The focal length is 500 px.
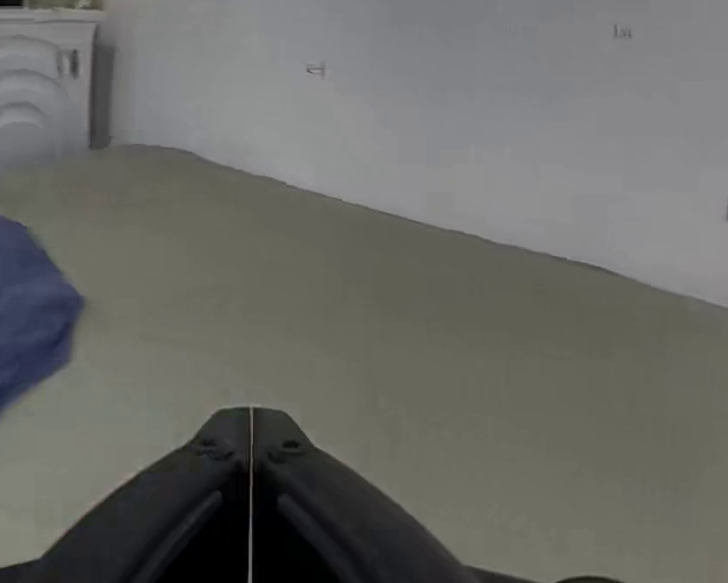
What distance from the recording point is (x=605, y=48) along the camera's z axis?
85.2 cm

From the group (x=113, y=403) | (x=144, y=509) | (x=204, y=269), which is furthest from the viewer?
(x=204, y=269)

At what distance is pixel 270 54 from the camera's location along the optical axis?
3.441ft

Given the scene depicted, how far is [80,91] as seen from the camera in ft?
3.428

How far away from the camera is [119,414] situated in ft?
1.278

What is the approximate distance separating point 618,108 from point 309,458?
40.65 inches

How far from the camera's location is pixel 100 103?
123.6 centimetres

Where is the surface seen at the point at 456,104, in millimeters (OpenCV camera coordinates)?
(204, -377, 983)

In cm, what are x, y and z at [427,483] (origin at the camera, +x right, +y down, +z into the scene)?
(5.8, 16.2, 40.8)

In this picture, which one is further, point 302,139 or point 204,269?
point 302,139

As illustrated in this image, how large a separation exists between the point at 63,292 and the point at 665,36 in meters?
1.116

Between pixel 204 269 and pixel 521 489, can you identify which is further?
pixel 204 269

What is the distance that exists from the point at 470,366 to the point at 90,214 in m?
0.616

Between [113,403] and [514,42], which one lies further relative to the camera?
[514,42]

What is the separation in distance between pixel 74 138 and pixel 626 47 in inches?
51.68

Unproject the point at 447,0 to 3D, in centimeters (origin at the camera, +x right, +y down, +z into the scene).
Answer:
(19.5, -57.8, 89.8)

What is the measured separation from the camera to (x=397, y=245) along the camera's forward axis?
886 millimetres

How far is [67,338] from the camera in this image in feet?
1.466

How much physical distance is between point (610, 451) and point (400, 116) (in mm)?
791

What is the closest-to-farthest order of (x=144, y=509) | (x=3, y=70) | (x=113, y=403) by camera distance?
(x=144, y=509)
(x=113, y=403)
(x=3, y=70)

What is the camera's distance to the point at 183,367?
464 millimetres

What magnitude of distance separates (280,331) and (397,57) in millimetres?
698

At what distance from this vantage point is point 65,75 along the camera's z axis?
97.2 centimetres
